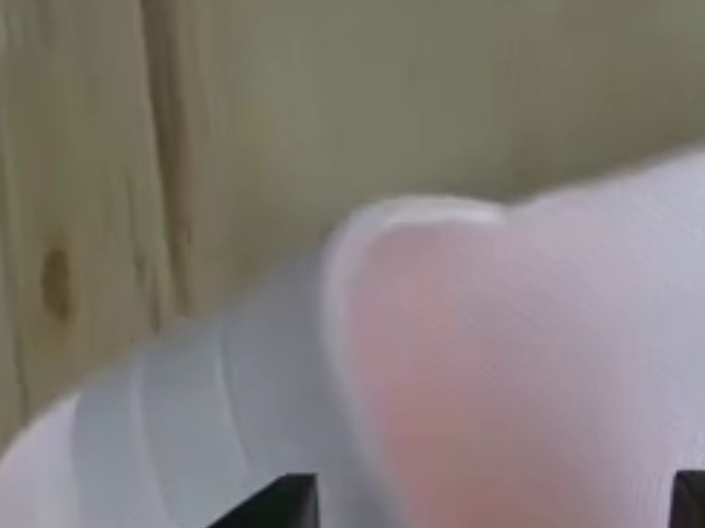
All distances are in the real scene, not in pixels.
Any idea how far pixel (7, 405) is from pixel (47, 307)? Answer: ~2.1 inches
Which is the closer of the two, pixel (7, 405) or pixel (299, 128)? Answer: pixel (299, 128)
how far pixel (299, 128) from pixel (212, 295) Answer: ~3.1 inches
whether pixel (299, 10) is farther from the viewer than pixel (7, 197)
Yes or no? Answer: no
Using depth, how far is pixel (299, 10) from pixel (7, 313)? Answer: ~8.0 inches
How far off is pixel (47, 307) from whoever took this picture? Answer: ~17.6 inches
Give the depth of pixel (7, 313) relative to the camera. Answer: ~18.0 inches
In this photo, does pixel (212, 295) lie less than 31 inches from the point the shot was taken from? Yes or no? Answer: yes
